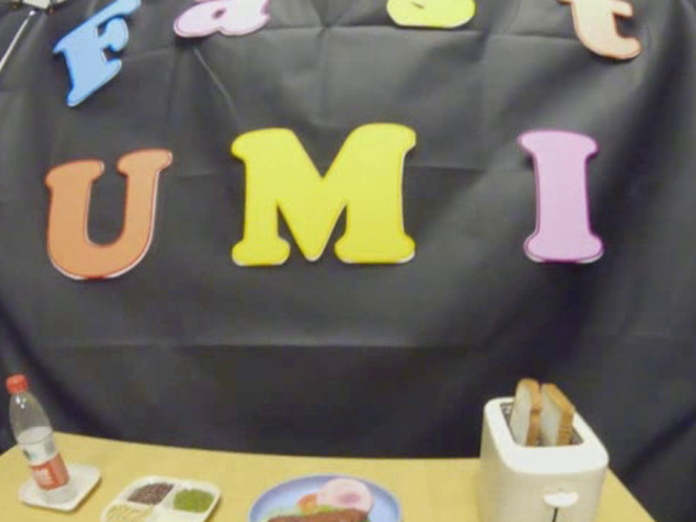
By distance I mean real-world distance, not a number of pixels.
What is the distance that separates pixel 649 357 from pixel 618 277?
19.9 centimetres

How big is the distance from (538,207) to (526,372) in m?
0.37

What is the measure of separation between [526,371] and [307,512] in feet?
1.70

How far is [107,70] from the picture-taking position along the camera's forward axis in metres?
0.93

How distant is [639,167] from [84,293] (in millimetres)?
1193

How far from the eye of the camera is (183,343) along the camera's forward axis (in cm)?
85.5

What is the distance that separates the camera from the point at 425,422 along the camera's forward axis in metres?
0.81

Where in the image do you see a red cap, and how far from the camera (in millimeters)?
(19, 384), 511 millimeters

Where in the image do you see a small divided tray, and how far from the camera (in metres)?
(160, 507), 0.505 metres

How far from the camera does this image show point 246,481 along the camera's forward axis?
62.8cm

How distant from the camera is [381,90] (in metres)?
0.88

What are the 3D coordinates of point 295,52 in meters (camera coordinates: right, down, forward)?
(-0.126, -0.529, 0.895)

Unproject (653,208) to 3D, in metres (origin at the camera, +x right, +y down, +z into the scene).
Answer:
(0.601, -0.156, 0.778)

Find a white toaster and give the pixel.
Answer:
[541, 497]

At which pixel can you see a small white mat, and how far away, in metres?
[60, 489], 0.504 metres

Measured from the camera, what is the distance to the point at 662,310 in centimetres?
75.6

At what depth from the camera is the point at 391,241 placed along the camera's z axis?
0.85 meters

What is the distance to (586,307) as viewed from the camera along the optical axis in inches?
31.54

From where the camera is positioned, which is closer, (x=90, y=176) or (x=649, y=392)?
(x=649, y=392)
